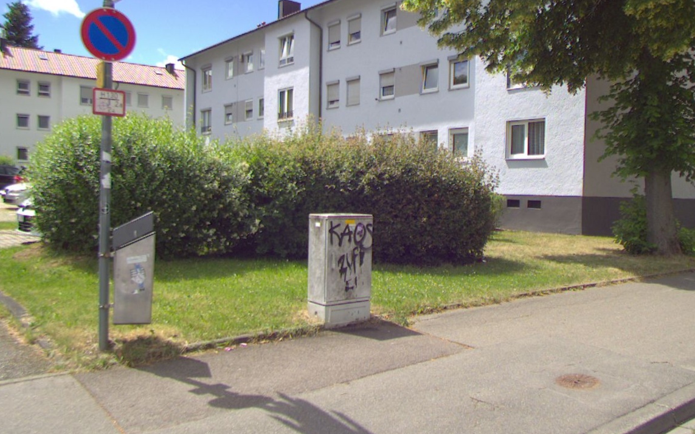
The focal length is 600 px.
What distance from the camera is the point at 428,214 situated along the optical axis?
32.4ft

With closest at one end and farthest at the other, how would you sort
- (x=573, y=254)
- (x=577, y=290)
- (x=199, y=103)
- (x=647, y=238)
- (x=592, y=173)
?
1. (x=577, y=290)
2. (x=573, y=254)
3. (x=647, y=238)
4. (x=592, y=173)
5. (x=199, y=103)

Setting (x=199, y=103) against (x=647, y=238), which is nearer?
(x=647, y=238)

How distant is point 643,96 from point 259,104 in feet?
77.0

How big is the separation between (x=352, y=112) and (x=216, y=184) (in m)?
18.2

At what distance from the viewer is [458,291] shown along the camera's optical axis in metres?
7.70

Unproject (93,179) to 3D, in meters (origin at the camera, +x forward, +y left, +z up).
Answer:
(7.91, 3.30, 0.48)

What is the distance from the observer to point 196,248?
904 centimetres

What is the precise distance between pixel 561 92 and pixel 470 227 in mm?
9437

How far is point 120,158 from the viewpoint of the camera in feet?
26.3

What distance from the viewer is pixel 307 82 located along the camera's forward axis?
2828 centimetres

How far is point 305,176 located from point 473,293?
3632mm

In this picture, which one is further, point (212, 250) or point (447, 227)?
point (447, 227)

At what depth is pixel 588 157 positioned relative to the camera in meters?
17.4

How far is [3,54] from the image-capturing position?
49279mm

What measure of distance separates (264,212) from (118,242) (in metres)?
2.31

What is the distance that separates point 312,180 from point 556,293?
4141 millimetres

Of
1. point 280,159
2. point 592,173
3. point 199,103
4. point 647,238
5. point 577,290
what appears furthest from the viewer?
point 199,103

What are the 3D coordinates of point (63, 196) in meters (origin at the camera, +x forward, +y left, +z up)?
(8.10, 3.78, 0.27)

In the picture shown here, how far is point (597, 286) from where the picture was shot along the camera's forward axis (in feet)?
29.6

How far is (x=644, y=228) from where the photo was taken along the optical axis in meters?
13.3

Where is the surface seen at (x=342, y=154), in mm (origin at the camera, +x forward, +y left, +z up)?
(9805, 82, 977)

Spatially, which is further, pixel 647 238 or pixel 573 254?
pixel 647 238
